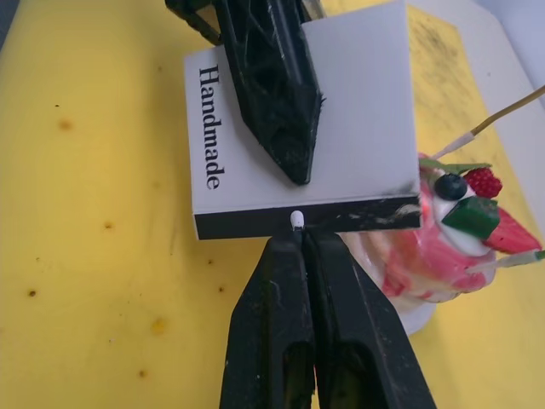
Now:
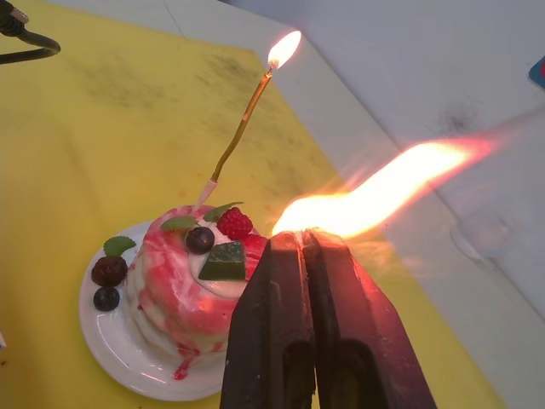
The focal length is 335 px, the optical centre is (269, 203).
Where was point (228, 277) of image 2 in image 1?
[472, 230]
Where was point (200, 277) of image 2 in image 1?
[444, 222]
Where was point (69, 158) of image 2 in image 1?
hidden
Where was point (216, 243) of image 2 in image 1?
[466, 195]
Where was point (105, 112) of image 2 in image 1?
hidden
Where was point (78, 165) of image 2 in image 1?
hidden
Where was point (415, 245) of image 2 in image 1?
out of view
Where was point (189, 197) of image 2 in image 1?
hidden
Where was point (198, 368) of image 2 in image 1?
hidden
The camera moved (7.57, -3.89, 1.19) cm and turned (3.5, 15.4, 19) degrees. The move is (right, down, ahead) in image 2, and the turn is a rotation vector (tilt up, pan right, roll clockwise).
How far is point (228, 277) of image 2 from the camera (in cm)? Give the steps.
Same point in image 1: (472, 230)
Lens distortion: small
With the camera's turn undone = (472, 230) rotated by (-3.5, -15.4, -19) degrees = (367, 200)
Parallax in x = 367 - 228 = 139 px
Pixels from centre = 367 - 269 = 98 px
Depth = (focal length × move right - pixels from centre × move ahead) / parallax = (335 × 7.57 - 98 × 1.19) / 139 = (2535.95 - 116.62) / 139 = 2419.33 / 139 = 17.4 cm
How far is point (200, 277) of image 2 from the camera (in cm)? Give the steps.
Same point in image 1: (444, 222)
Lens distortion: small
With the camera's turn undone = (444, 222) rotated by (-3.5, -15.4, -19) degrees = (343, 201)
Parallax in x = 343 - 200 = 143 px
Pixels from centre = 343 - 269 = 74 px
Depth = (focal length × move right - pixels from centre × move ahead) / parallax = (335 × 7.57 - 74 × 1.19) / 143 = (2535.95 - 88.06) / 143 = 2447.89 / 143 = 17.1 cm
